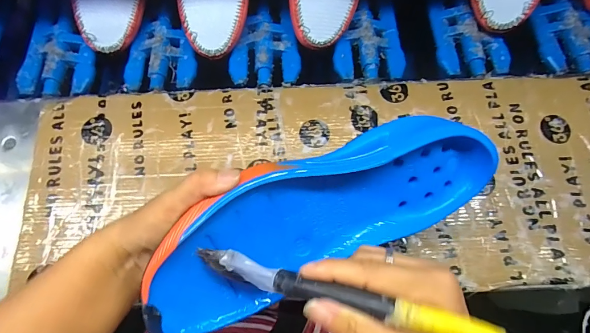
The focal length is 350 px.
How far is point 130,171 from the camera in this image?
1.231 ft

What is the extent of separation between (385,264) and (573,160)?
1.043 feet

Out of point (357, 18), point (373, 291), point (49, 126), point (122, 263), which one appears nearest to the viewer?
point (373, 291)

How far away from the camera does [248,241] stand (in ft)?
0.809

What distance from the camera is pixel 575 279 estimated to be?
13.30 inches

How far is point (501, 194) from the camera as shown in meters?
0.364

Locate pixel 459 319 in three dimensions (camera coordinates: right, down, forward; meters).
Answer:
(0.079, 0.074, 0.166)

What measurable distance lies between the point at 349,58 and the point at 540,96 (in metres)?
0.231

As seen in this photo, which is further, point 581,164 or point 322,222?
point 581,164

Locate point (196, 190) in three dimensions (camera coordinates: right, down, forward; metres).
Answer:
(-0.063, 0.015, 0.219)

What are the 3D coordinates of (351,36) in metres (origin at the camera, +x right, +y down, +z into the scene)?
(0.077, -0.177, 0.473)

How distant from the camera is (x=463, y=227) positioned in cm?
35.4

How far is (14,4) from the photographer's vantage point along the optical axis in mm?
525

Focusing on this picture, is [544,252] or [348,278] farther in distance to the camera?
[544,252]

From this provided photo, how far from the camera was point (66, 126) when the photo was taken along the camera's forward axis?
0.392m

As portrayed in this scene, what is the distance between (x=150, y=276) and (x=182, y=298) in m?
0.031

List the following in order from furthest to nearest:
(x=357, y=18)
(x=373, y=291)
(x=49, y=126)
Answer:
(x=357, y=18)
(x=49, y=126)
(x=373, y=291)

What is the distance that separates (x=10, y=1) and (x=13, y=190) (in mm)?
343

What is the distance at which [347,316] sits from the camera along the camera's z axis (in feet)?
0.607

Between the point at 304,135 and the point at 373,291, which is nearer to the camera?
the point at 373,291

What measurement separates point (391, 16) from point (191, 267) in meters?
0.445

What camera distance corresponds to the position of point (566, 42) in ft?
1.567

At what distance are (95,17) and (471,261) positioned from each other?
53.9cm
